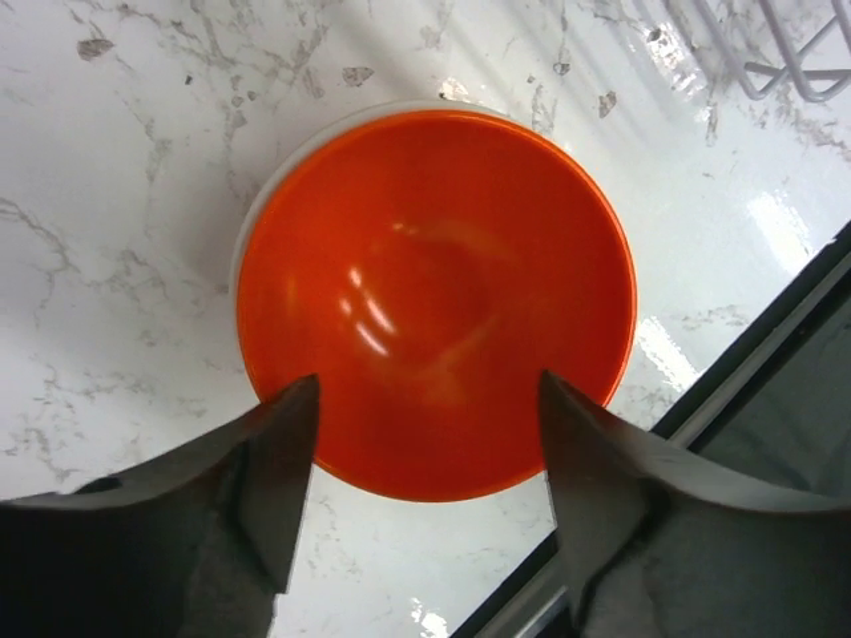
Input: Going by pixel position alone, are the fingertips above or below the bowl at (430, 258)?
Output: below
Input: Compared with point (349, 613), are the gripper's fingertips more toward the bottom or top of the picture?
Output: top
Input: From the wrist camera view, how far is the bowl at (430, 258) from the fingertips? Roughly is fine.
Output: 6 centimetres
